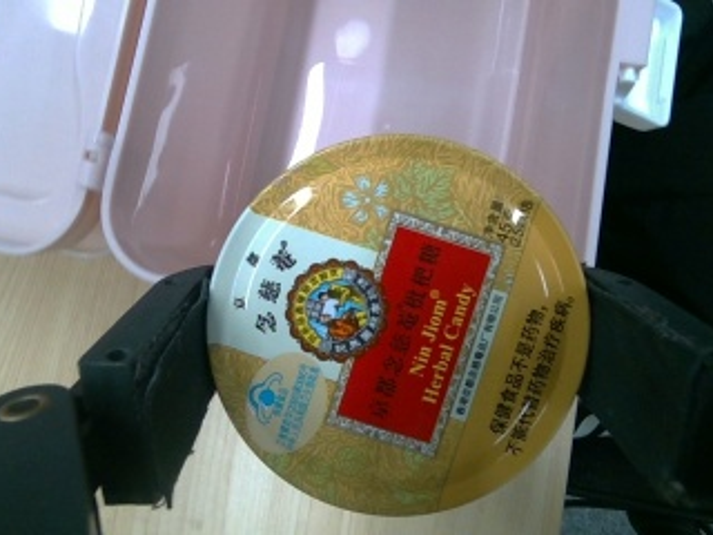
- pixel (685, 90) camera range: 11.8 inches.
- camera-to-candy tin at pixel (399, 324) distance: 3.3 inches.
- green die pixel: No green die in this image.
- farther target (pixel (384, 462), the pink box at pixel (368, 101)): The pink box at pixel (368, 101).
